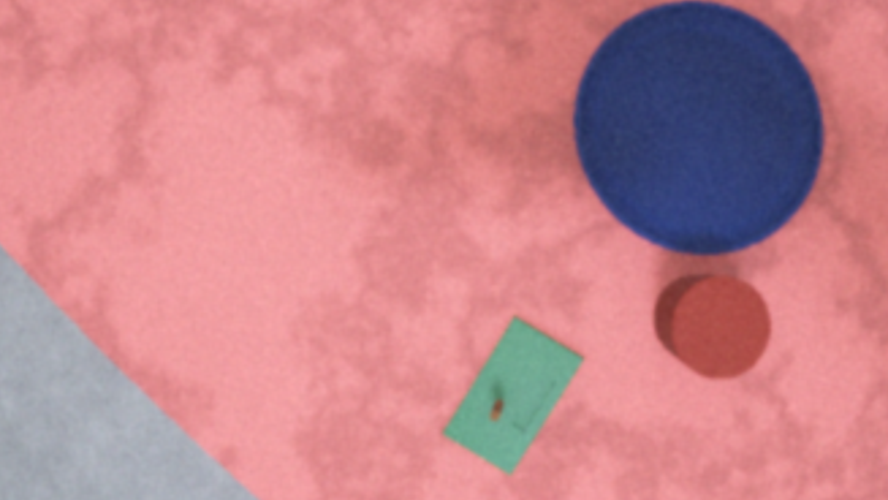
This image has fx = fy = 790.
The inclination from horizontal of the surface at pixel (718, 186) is 0 deg.
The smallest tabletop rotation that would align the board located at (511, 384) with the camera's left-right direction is 59 deg.
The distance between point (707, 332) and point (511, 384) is 122 mm.
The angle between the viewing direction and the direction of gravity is 8 deg.
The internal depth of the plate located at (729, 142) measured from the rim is 9 mm.
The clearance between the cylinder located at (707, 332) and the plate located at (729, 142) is 10 mm.
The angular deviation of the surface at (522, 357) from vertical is 90 deg.
